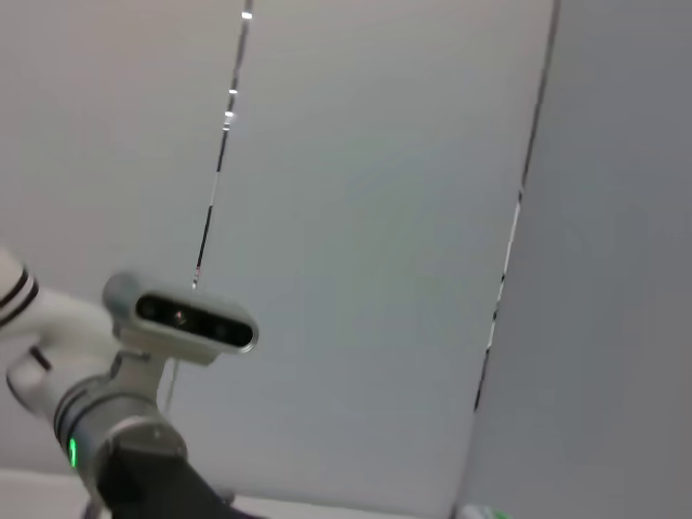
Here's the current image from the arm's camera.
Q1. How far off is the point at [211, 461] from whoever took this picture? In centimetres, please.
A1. 81.7 cm.

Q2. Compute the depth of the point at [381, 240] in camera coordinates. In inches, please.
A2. 33.4 in.

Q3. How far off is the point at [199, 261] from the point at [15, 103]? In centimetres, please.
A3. 26.4 cm.

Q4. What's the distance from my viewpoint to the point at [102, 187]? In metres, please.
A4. 0.762 m.

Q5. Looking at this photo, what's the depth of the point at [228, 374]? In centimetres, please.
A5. 81.5 cm.

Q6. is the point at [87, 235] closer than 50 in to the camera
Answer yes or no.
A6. Yes.

